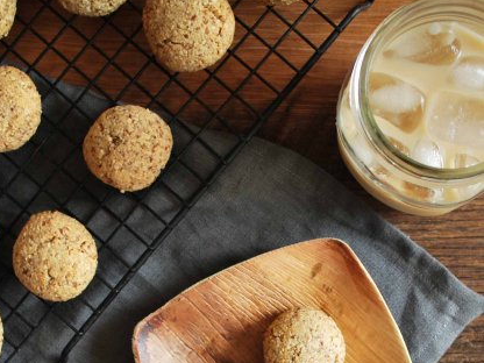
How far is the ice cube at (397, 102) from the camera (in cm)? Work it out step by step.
Edge pixels: (369, 87), (423, 116)
Physical size ≈ 2.6 cm
Apparent size = √((423 − 369)² + (116 − 87)²) = 61 px
Focal length ≈ 1310 px
Depth = focal length × physical size ÷ apparent size = 1310 × 2.6 ÷ 61 = 55.8 cm
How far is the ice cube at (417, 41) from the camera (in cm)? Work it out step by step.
Edge pixels: (384, 51), (460, 50)
Physical size ≈ 3.3 cm
Apparent size = √((460 − 384)² + (51 − 50)²) = 76 px
Depth = focal length × physical size ÷ apparent size = 1310 × 3.3 ÷ 76 = 56.9 cm
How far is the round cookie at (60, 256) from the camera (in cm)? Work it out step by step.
Edge pixels: (54, 211), (54, 302)
Physical size ≈ 4.0 cm
Apparent size = 302 − 211 = 91 px
Depth = focal length × physical size ÷ apparent size = 1310 × 4.0 ÷ 91 = 57.6 cm
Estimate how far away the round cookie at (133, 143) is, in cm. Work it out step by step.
Edge pixels: (82, 148), (172, 148)
Physical size ≈ 3.9 cm
Apparent size = 172 − 82 = 90 px
Depth = focal length × physical size ÷ apparent size = 1310 × 3.9 ÷ 90 = 56.8 cm
